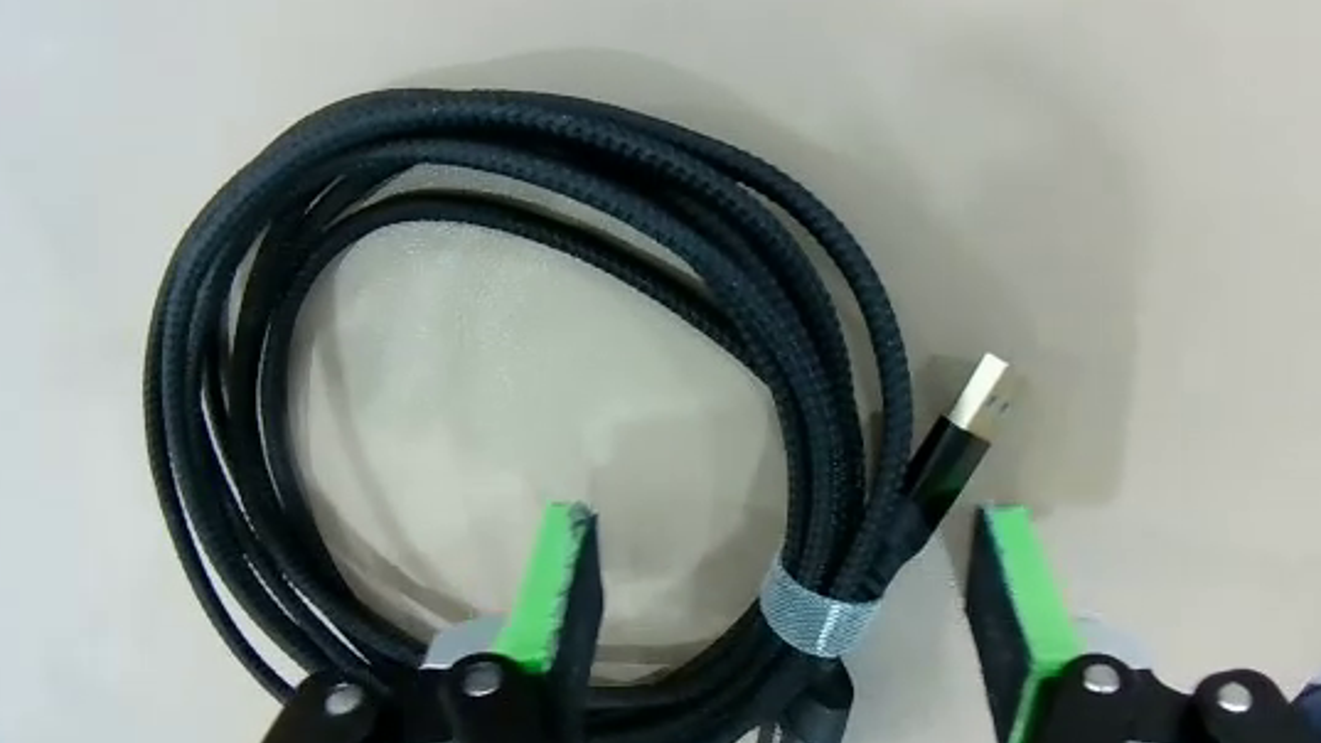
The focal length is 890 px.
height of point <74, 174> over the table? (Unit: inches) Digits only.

0.0

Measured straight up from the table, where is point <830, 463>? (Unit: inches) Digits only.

0.6

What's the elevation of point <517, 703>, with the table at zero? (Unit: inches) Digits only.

2.5

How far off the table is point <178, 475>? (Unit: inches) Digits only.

0.9

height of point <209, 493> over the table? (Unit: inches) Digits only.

0.8

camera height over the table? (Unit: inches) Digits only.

5.4

